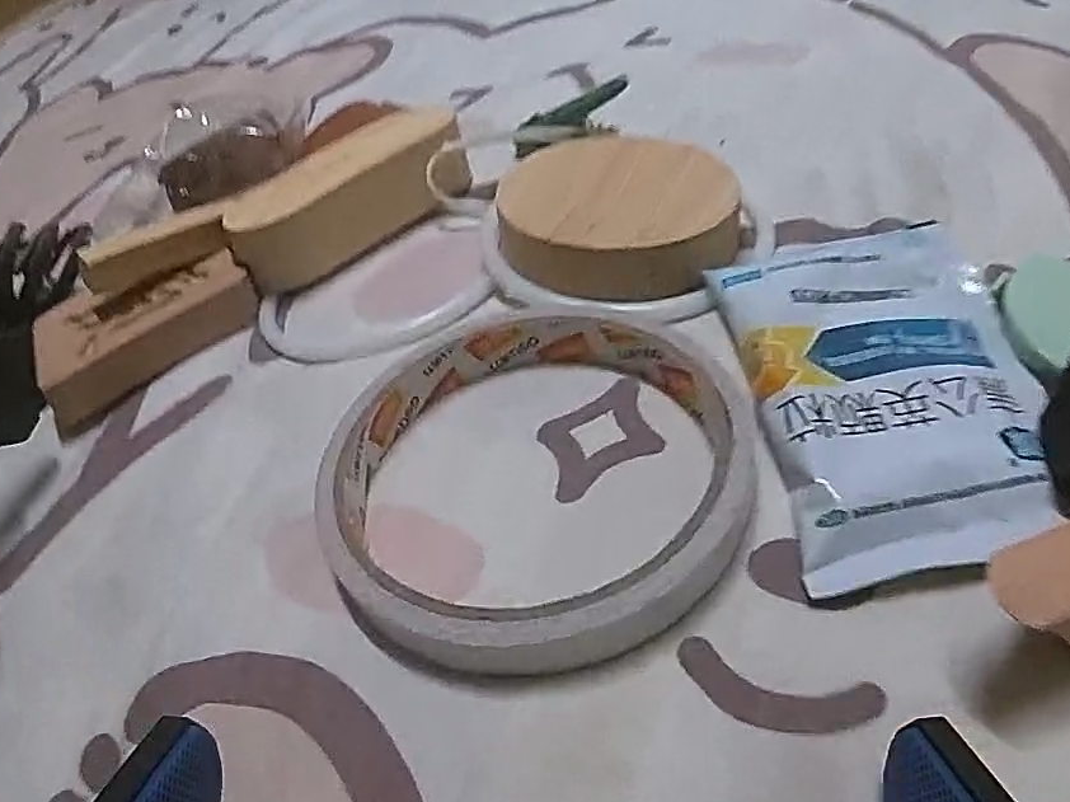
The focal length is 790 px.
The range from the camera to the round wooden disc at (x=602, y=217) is 18.9 cm.
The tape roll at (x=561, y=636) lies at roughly 12.9 cm from the camera.
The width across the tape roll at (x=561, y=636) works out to 8.6 cm.
